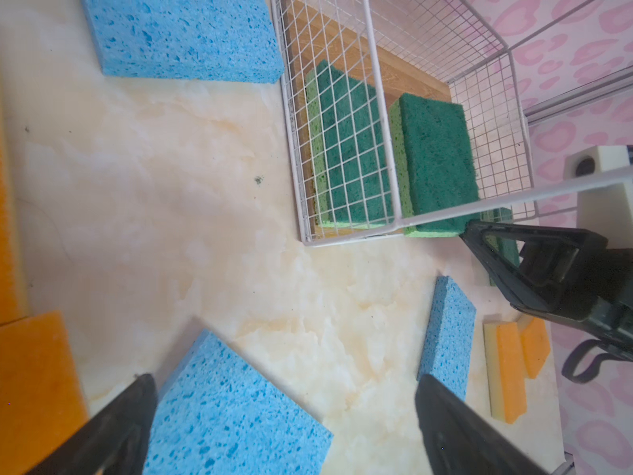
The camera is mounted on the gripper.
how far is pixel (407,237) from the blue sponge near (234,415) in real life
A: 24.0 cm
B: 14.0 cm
A
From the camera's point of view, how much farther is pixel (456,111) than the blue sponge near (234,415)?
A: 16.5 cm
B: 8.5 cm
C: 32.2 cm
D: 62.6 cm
A
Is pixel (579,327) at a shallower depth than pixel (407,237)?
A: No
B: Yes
B
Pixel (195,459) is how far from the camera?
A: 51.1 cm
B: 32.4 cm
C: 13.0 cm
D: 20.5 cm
C
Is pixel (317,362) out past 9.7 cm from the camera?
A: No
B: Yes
B
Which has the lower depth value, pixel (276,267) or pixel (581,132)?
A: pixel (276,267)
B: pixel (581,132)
A
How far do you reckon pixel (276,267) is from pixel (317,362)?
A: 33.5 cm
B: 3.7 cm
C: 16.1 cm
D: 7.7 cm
D
